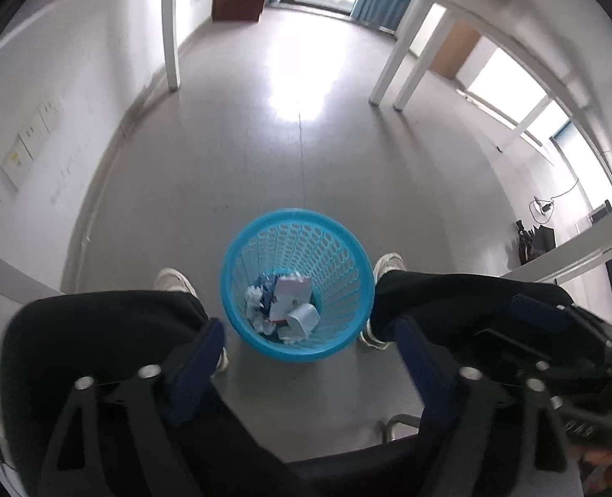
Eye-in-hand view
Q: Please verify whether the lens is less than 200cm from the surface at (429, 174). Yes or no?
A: Yes
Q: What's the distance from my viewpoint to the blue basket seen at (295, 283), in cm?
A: 60.3cm, roughly.
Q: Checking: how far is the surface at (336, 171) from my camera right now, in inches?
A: About 34.6in from the camera.
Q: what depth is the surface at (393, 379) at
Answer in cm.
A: The camera is 61.4cm from the surface at (393, 379).
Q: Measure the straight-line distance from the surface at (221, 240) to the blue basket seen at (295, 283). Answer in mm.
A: Somewhere around 250mm.
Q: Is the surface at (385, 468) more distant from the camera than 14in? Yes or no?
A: No
